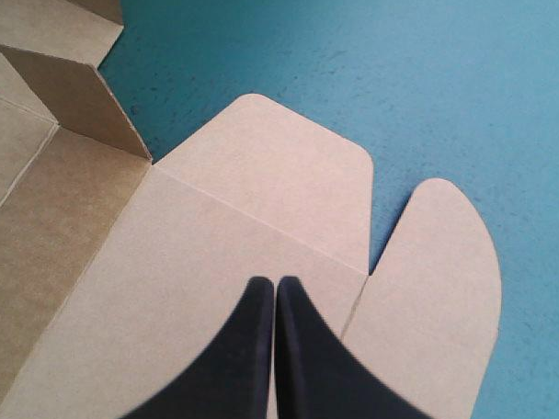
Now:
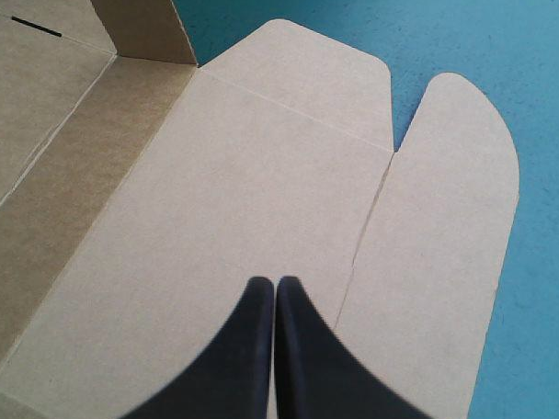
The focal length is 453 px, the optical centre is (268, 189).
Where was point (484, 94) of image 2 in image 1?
[476, 202]
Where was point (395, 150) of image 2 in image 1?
[370, 272]
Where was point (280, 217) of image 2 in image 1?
hidden
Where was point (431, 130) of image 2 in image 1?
[412, 246]
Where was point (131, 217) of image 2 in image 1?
[70, 351]
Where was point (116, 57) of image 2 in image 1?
[58, 127]
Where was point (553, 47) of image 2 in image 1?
out of view
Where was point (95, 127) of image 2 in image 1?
[31, 230]
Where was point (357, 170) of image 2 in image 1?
[326, 295]
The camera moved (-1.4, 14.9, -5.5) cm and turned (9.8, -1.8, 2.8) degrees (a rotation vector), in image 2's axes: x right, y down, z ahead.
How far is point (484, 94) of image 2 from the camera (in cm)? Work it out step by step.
Same point in image 1: (476, 202)
Lens distortion: small
Corrected for the turn = (476, 202) rotated by (-9.8, 1.8, -2.8) degrees = (500, 270)
Parallax in y = 270 - 94 = 176 px
Pixels from centre = 270 - 189 = 81 px
Depth = (focal length * move down - pixels from centre * move ahead) / parallax = (453 * 14.9 - 81 * (-5.5)) / 176 = (6749.7 - (-445.5)) / 176 = 7195.2 / 176 = 40.9 cm
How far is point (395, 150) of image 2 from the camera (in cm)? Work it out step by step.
Same point in image 1: (370, 272)
Lens distortion: small
Corrected for the turn = (370, 272) rotated by (-9.8, 1.8, -2.8) degrees = (396, 351)
Parallax in y = 351 - 150 = 201 px
Pixels from centre = 351 - 189 = 162 px
Depth = (focal length * move down - pixels from centre * move ahead) / parallax = (453 * 14.9 - 162 * (-5.5)) / 201 = (6749.7 - (-891)) / 201 = 7640.7 / 201 = 38.0 cm
